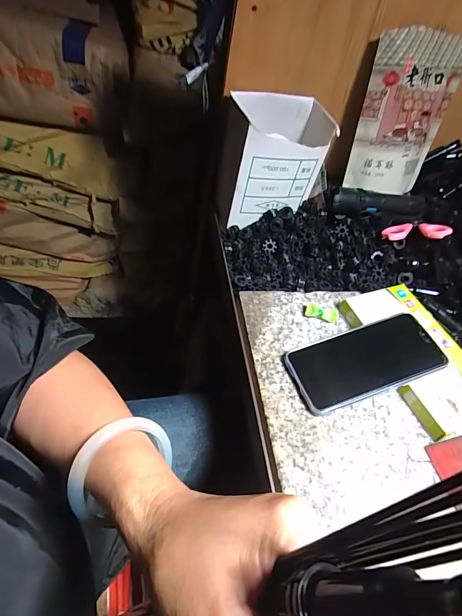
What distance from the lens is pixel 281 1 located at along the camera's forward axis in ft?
1.40

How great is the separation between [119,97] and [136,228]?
0.35 m

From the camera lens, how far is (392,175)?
1.777 feet

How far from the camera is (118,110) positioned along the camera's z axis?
83.6 centimetres

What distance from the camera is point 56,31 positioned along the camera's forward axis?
29.55 inches

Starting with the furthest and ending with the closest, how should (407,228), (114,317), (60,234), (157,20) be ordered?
(114,317), (60,234), (157,20), (407,228)

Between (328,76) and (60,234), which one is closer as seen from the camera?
(328,76)

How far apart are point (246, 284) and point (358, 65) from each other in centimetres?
32.6

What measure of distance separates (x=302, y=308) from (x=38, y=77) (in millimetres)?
782

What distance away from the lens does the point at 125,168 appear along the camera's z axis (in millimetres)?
1043

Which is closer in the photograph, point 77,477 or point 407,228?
point 77,477

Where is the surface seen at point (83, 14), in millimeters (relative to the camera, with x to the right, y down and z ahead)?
(-331, -650, 836)

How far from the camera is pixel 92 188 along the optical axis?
989 millimetres

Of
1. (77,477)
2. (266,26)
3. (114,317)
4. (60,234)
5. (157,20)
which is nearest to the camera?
(77,477)

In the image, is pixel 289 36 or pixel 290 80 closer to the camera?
pixel 289 36

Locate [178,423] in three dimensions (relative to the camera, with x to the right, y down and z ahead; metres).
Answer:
(-0.068, 0.150, 0.441)

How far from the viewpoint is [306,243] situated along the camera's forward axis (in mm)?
516

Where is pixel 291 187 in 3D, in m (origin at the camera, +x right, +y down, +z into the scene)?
(0.083, -0.163, 0.508)

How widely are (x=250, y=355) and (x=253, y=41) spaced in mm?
384

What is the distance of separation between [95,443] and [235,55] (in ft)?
1.57

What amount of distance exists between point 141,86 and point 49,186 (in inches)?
15.70

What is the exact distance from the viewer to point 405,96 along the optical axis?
483 mm

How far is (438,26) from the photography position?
47.8 centimetres
